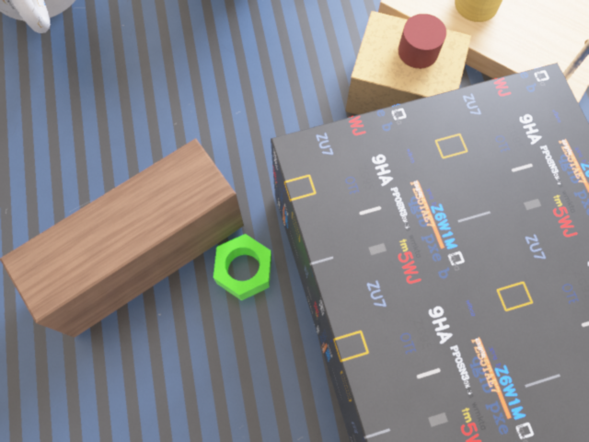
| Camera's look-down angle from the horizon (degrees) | 71 deg |
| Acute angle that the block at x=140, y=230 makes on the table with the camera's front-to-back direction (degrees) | 54 deg |
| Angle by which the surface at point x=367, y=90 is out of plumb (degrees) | 0 deg |
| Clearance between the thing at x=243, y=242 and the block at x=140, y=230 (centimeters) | 0.7 cm |
